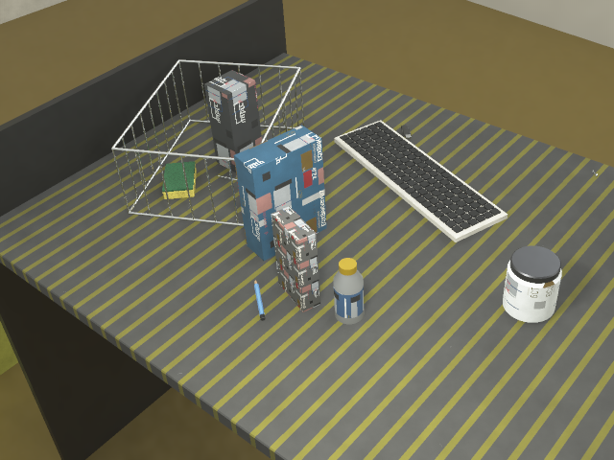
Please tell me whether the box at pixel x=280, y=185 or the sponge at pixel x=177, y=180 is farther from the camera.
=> sponge
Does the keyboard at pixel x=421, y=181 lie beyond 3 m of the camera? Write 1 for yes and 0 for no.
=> 0
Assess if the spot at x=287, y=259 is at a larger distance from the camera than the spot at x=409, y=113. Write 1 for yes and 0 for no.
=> 0
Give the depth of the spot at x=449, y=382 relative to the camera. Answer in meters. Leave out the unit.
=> 1.24
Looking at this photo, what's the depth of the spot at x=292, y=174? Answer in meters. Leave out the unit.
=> 1.42
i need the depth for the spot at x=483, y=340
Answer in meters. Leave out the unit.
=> 1.31
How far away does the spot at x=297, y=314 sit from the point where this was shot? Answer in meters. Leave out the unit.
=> 1.38
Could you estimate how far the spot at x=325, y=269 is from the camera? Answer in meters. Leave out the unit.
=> 1.46
